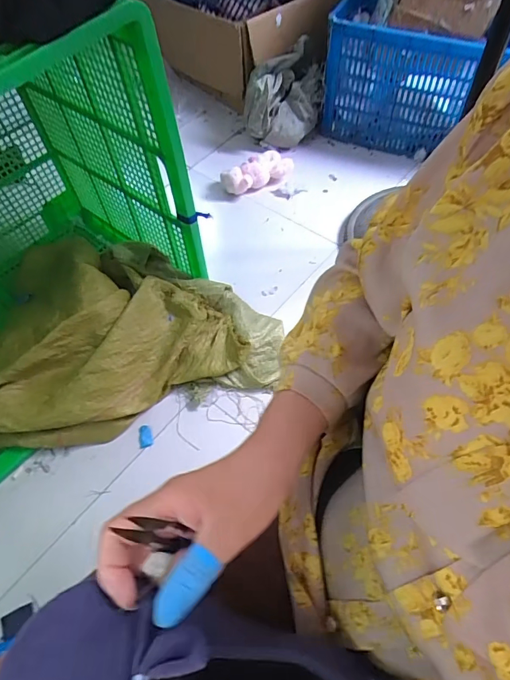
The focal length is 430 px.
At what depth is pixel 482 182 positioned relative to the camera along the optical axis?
0.764 feet

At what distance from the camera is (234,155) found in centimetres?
151.4

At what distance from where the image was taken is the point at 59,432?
3.037 feet

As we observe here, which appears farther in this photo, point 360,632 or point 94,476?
point 94,476

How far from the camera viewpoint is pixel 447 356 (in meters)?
0.228

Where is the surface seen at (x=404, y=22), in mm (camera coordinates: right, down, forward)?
(423, -900, 1238)

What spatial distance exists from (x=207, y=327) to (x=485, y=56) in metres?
0.803

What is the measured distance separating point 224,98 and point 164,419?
1.306m

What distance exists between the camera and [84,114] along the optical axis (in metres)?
0.961

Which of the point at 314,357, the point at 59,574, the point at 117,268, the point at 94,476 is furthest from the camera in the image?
the point at 117,268

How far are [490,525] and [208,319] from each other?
0.908m

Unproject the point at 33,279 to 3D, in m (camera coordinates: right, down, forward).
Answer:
(-0.678, -0.184, 1.304)

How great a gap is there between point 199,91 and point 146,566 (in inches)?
74.95

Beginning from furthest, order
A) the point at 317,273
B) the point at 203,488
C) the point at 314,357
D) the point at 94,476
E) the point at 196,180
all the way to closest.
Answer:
1. the point at 196,180
2. the point at 317,273
3. the point at 94,476
4. the point at 314,357
5. the point at 203,488

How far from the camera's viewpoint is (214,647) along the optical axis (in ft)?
0.807

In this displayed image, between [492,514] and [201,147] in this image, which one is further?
[201,147]

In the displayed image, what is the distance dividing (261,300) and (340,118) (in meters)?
0.777

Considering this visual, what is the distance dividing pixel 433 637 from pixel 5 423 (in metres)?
0.904

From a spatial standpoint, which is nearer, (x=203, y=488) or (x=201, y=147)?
(x=203, y=488)

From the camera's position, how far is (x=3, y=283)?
49.24 inches

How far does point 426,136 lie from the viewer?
4.698 ft

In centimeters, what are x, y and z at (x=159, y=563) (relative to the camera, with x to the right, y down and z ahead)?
(-6.1, 14.1, 26.5)

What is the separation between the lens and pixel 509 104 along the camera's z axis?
23.6cm
